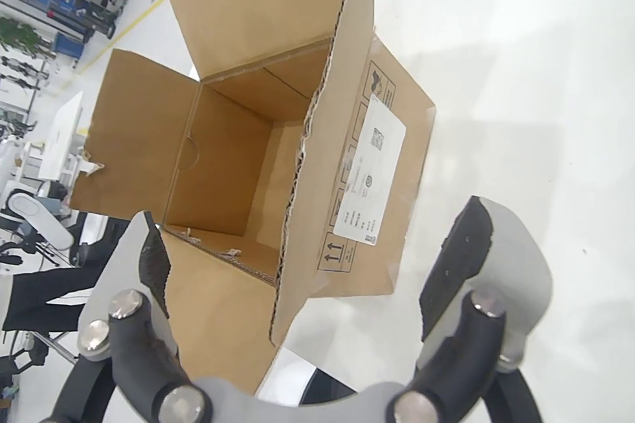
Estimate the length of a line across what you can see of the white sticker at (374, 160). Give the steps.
Physical span: about 12.4 cm
Opposite edges: (353, 239), (389, 109)
Span in the image = sqrt((389 - 353)^2 + (239 - 109)^2) = 135 px
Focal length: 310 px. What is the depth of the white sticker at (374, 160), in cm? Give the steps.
Distance from the camera = focal length * physical span / span in the image = 310 * 12.4 / 135 = 28.5 cm
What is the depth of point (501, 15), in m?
0.339
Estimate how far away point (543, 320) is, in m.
0.264
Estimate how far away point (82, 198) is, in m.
0.392
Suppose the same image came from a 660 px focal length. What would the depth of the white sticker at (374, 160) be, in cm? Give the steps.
Distance from the camera = focal length * physical span / span in the image = 660 * 12.4 / 135 = 60.6 cm
